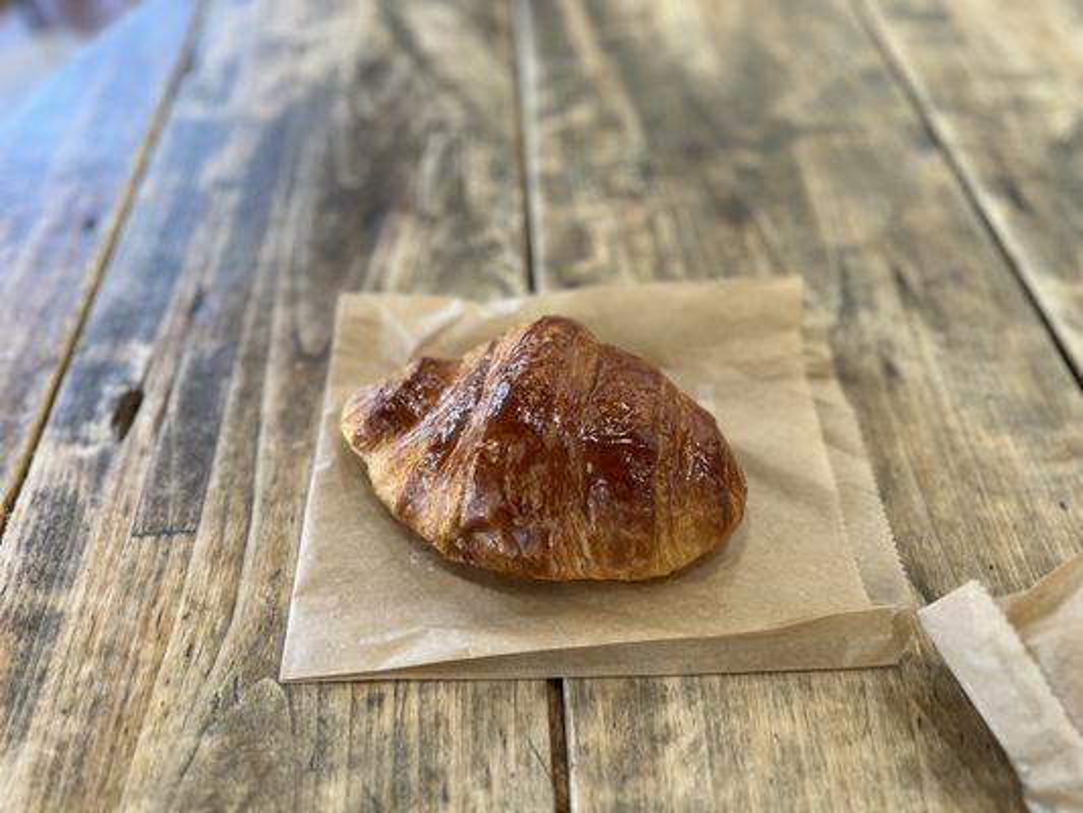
### How far back from the lens is the croissant at (x=549, y=460)?
Roughly 51.9 cm

### How big is the croissant at (x=549, y=460) along its longest side?
Roughly 14.0 cm

